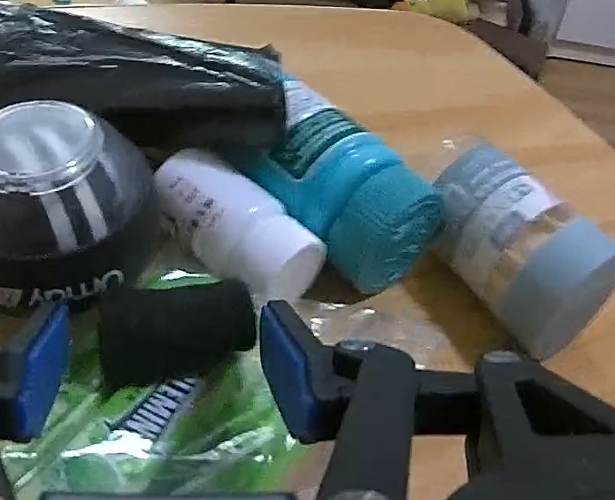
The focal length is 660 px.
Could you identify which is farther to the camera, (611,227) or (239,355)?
(611,227)

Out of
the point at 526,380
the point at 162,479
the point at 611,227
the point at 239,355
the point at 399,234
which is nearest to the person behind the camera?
the point at 526,380

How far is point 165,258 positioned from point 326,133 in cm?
7.1

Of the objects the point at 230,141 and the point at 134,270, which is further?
the point at 230,141

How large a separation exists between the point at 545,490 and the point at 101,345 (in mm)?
125

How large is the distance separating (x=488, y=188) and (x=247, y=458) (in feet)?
0.435

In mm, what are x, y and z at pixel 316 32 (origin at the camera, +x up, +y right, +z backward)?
(140, 9, -415)

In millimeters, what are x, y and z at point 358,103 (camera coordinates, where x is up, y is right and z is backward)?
(78, 29, -351)

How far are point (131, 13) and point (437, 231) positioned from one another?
0.830 feet

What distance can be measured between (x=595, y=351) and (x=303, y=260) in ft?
0.417

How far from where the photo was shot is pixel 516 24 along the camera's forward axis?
80.20 inches

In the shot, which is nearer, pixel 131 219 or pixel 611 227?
pixel 131 219

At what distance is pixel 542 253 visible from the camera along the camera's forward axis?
21.1 centimetres

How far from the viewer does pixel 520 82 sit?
0.432 m

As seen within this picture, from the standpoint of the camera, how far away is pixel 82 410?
0.496 ft

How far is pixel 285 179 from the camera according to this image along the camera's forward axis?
23.0 cm

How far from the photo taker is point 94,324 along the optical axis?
17.4 cm

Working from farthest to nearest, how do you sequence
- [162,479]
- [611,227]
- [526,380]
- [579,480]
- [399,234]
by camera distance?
[611,227], [399,234], [162,479], [526,380], [579,480]

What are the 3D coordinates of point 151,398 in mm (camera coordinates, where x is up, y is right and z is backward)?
(-38, -37, -159)

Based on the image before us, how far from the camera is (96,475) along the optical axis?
0.138 m

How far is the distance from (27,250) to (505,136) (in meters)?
0.279

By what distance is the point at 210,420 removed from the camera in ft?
0.517

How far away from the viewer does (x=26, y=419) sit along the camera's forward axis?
4.20 inches
